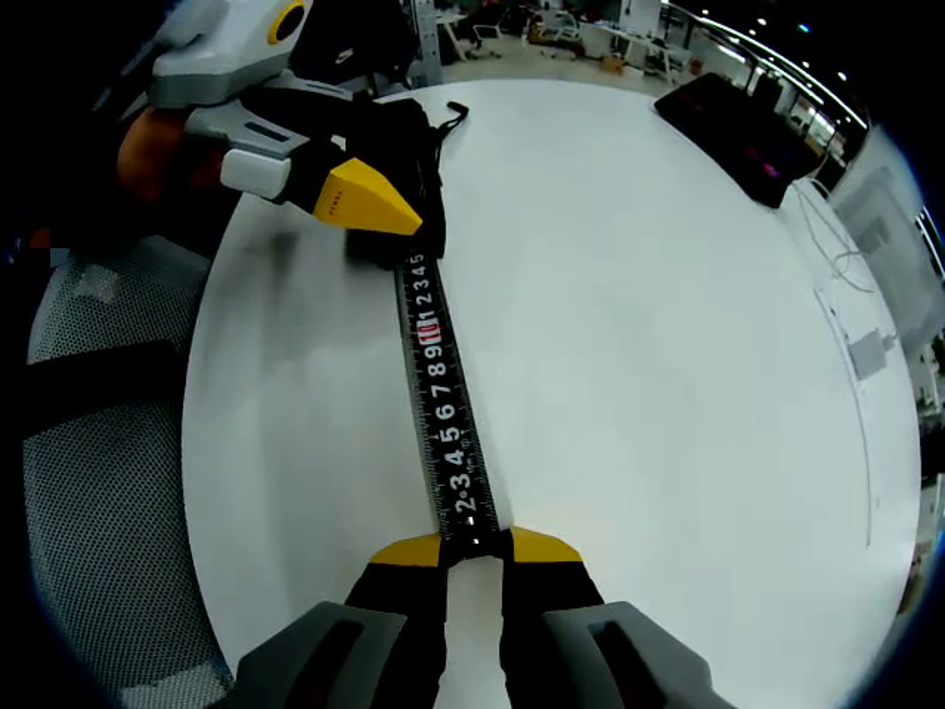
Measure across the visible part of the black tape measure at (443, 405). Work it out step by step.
True size ~ 2.2 cm
Edge pixels: (415, 412), (468, 400)
Size in pixels = sqrt((468 - 415)**2 + (412 - 400)**2) = 54 px
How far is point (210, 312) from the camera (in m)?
0.19
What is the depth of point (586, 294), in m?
0.16
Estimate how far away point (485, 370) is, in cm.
15.2
